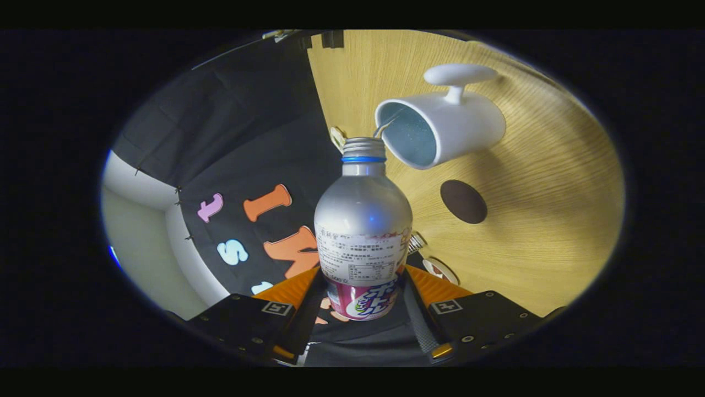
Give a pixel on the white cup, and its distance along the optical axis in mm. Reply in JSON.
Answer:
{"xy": [440, 129], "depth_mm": 77}

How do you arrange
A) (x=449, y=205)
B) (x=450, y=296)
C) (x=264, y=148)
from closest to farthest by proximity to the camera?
(x=450, y=296) < (x=449, y=205) < (x=264, y=148)

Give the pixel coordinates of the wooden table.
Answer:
[523, 221]

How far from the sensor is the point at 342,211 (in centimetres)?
9.5

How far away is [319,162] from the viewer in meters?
0.680

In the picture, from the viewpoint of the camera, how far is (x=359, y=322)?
26.21 inches

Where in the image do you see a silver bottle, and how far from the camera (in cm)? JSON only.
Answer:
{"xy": [362, 221], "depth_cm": 9.2}

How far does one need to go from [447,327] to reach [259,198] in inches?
29.39

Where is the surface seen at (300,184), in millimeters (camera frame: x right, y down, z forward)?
(-218, -96, 681)

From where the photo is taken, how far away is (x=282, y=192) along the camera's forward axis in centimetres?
66.7

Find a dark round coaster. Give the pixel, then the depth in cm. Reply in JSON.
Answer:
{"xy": [463, 201], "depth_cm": 19.8}

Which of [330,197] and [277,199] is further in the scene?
[277,199]

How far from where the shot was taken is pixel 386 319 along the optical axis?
2.237ft

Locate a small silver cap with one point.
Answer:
[417, 241]

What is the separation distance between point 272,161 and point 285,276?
1.798 ft

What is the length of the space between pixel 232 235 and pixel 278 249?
23.2 centimetres

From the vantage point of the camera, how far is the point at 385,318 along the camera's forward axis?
26.78 inches

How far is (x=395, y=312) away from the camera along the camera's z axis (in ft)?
2.257

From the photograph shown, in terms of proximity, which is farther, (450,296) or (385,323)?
(385,323)

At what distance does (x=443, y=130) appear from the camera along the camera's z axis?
7.8cm

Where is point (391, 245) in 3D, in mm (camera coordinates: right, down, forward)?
(20, 25, 98)
